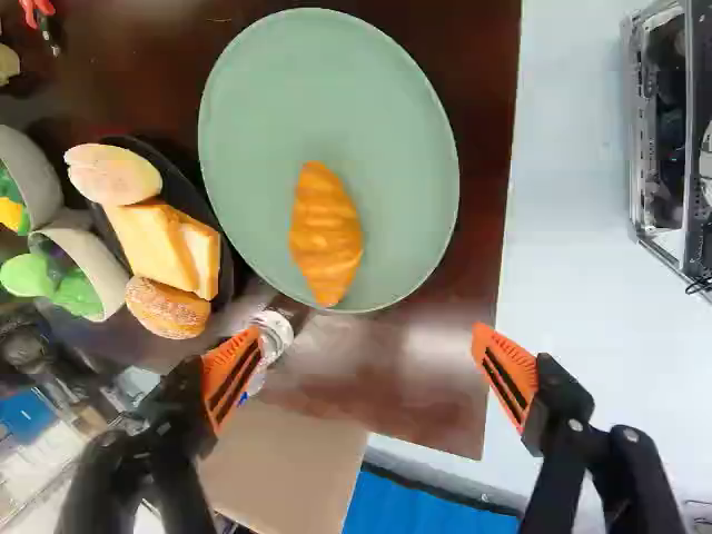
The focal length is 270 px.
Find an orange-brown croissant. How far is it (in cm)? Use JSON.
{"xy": [325, 235], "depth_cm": 22.7}
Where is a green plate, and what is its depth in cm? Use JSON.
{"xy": [260, 145], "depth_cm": 24.5}
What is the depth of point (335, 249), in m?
0.233
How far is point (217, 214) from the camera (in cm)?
29.2
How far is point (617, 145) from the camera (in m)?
0.680
